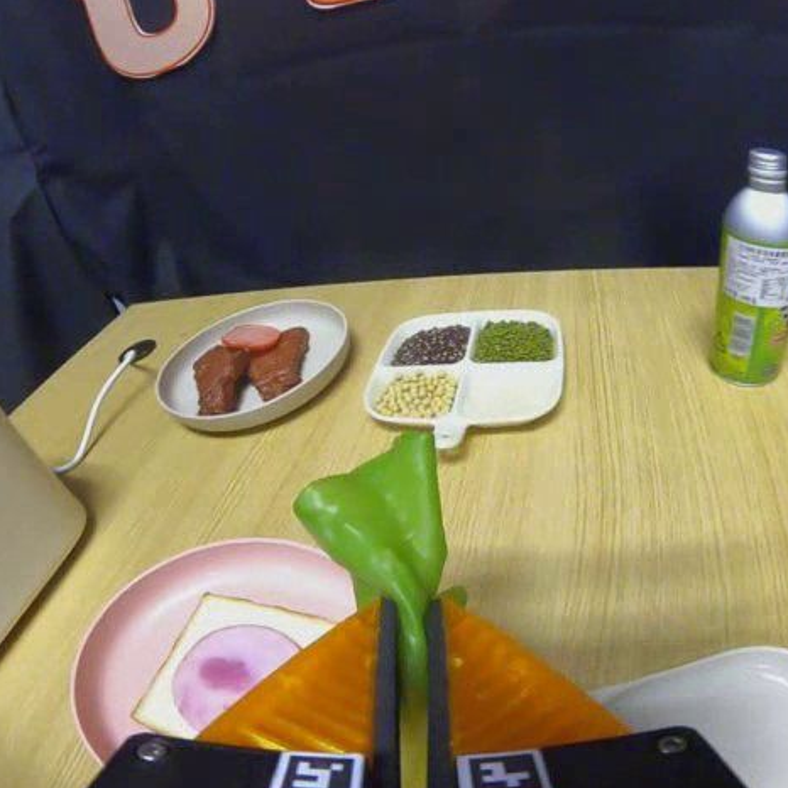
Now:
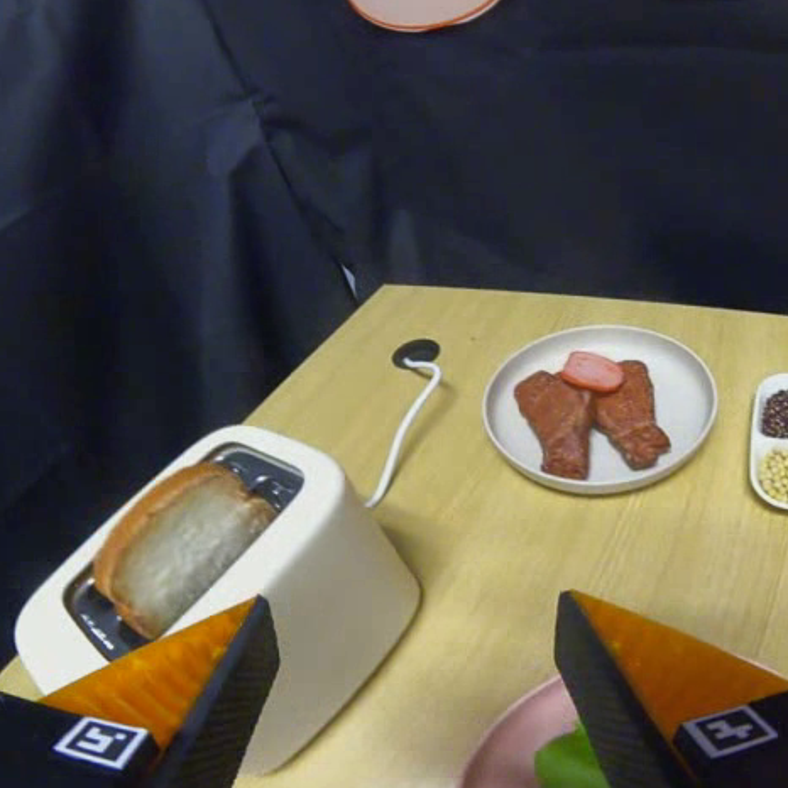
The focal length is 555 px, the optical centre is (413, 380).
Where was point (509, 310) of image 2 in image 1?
[222, 308]
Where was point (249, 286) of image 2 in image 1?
[29, 318]
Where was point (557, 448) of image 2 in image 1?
[207, 398]
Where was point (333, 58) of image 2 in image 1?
[101, 104]
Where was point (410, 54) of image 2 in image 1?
[149, 97]
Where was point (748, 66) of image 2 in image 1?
[402, 60]
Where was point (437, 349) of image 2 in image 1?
[154, 345]
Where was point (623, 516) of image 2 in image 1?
[256, 447]
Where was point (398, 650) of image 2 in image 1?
[71, 570]
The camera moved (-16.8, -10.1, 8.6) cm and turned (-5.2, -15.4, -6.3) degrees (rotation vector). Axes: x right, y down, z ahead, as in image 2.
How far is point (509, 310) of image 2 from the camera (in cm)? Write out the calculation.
Match in image 1: (222, 308)
Lens distortion: too large to triangulate
Estimated depth ≈ 67.1 cm
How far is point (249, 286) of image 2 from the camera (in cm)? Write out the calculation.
Match in image 1: (29, 318)
Lens distortion: too large to triangulate
Estimated depth ≈ 93.6 cm
